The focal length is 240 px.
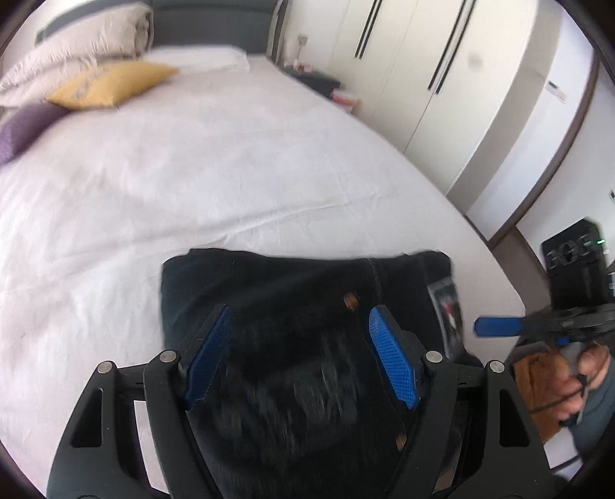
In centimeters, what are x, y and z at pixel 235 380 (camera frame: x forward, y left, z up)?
(16.4, 5.3, -10.5)

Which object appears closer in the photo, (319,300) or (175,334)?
(175,334)

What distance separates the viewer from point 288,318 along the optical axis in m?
0.206

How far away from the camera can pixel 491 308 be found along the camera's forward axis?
33.2 centimetres

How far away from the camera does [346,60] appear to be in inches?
64.89

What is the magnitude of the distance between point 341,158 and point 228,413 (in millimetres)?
497

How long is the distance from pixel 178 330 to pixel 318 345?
12.4 cm

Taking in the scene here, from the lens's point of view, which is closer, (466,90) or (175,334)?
(175,334)

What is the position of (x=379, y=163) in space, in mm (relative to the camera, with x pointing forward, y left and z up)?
(524, -186, 204)

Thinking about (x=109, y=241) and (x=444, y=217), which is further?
(x=444, y=217)

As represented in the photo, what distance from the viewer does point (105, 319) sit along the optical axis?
0.171m

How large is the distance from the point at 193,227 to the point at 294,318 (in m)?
0.172

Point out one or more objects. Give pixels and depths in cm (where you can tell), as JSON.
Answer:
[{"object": "yellow cushion", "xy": [111, 83]}, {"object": "purple cushion", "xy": [22, 130]}, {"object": "dark pants", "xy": [291, 306], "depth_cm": 21.3}, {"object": "bed", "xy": [231, 161], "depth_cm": 39.1}]

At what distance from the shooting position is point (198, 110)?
52.6 cm

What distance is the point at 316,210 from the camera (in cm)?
35.3

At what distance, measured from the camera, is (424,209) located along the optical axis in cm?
43.7

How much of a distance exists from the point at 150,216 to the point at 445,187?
1.540 m

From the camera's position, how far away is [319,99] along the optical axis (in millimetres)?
849
